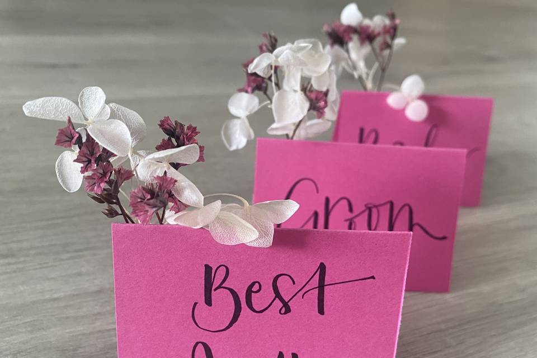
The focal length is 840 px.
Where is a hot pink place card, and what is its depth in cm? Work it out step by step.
Location: (371, 194)
Edges: (257, 157), (455, 222)
Apparent span = √((455 − 257)² + (222 − 157)²) = 208 px
Real span ≈ 8.9 cm
Distance from the camera = focal length × real span ÷ apparent span = 840 × 8.9 ÷ 208 = 35.9 cm
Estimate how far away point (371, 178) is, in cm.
35.7
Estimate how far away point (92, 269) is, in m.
0.361
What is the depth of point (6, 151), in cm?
43.9
